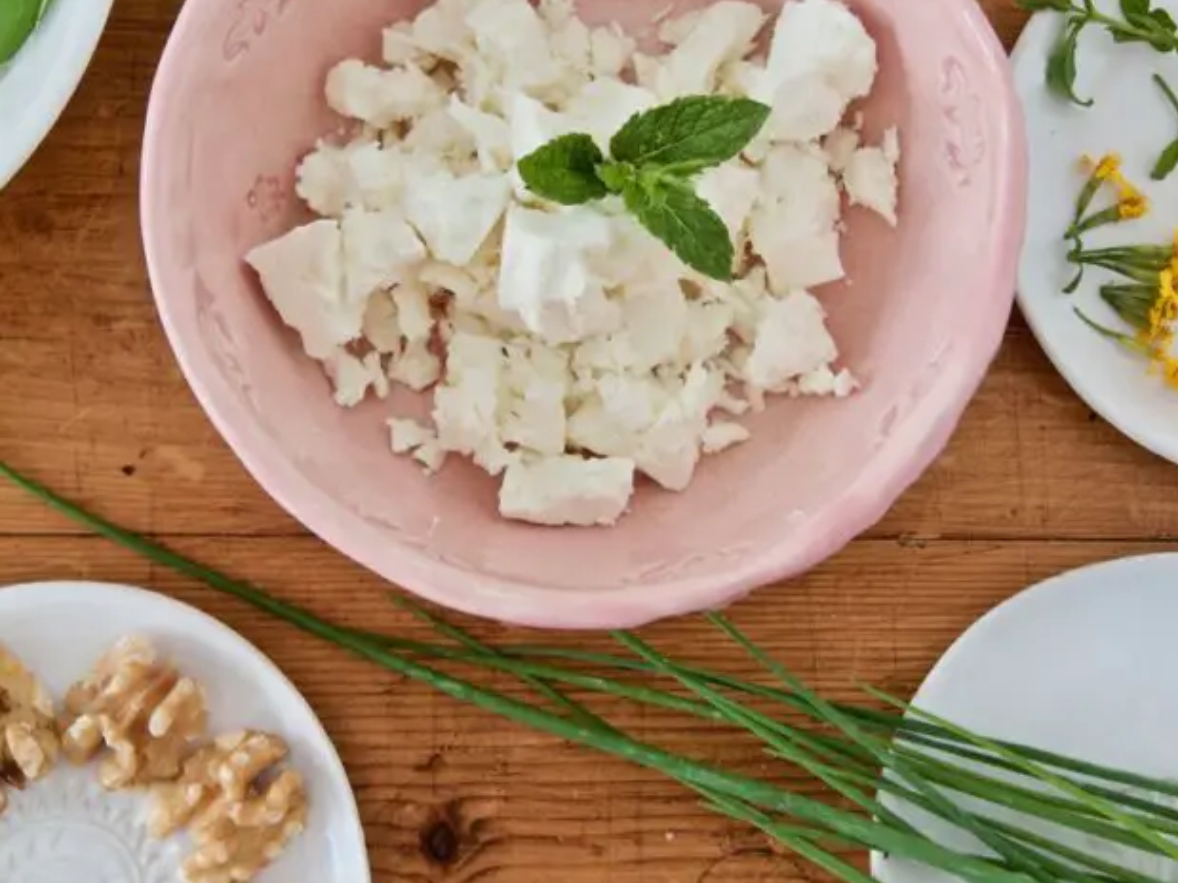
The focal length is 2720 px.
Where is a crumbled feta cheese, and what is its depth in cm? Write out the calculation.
Position in the image: (581, 278)
Edges: (282, 313), (897, 155)
Apparent size = sqrt((897 - 282)**2 + (313 - 155)**2) = 635 px
Actual size ~ 15.8 cm
Depth = focal length * actual size / apparent size = 2720 * 15.8 / 635 = 67.7 cm
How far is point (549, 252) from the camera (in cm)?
65.1
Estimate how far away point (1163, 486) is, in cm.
71.2
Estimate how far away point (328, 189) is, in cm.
67.9
